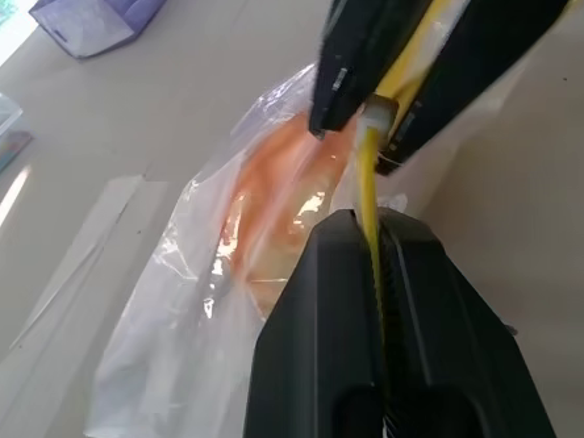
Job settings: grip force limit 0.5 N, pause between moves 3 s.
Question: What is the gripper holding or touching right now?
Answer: It appears to be gripping a thin yellow strip with a pale slider-like piece on it.

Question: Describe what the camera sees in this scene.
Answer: A clear plastic bag with something orange and tan inside lies on a pale, greyish surface. Black gripper fingers reach into view in front of it, with a yellow strip running between them. A purple item sits near the top left, and part of another item shows at the left edge.

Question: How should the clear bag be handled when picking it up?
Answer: Gently, without tearing the plastic

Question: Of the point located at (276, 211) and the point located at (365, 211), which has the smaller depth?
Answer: The point located at (365, 211), by the look of it.

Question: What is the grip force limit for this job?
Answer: 0.5 N

